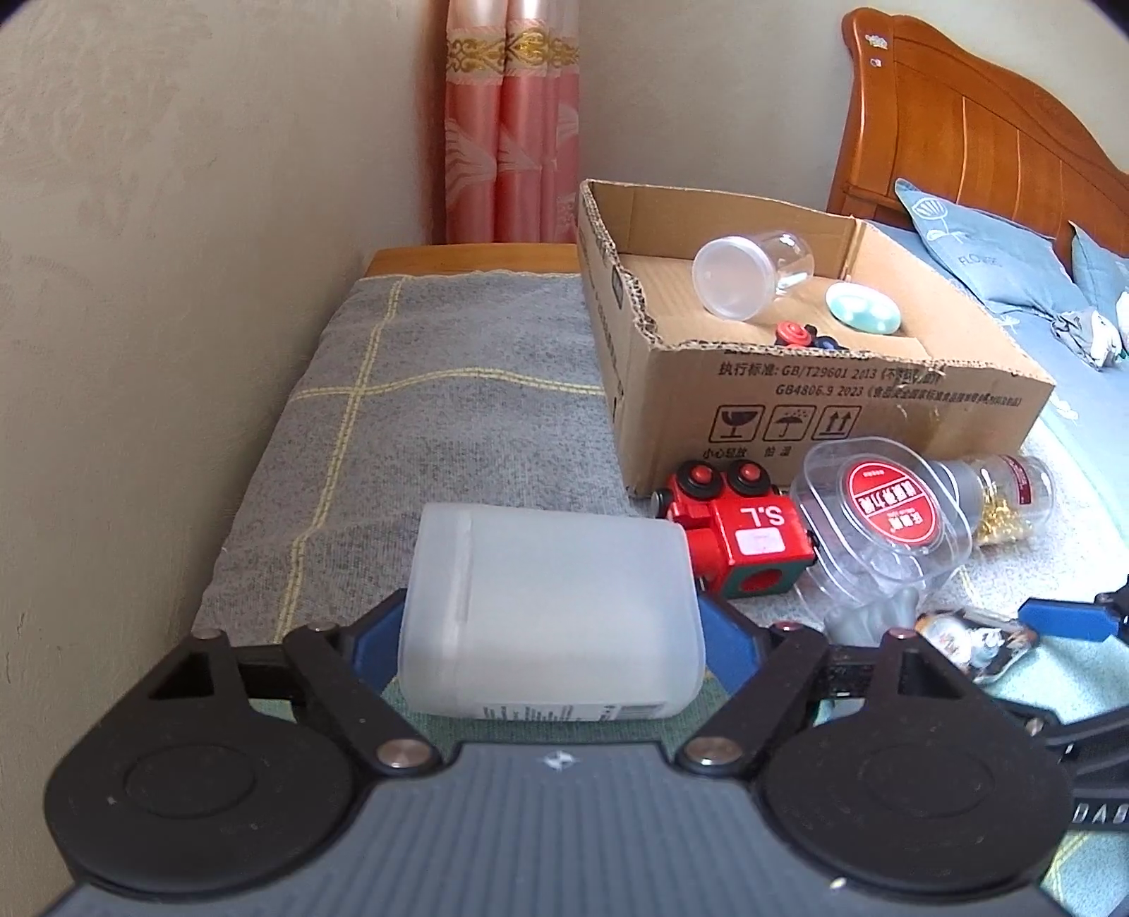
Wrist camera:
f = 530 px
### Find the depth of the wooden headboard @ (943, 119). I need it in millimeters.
841 mm

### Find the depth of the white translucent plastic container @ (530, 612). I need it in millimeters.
125 mm

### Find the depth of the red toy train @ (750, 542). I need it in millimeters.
177 mm

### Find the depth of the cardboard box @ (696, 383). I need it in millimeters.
177 mm

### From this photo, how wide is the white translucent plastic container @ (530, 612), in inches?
2.8 in

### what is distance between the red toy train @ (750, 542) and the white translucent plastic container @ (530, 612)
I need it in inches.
3.6 in

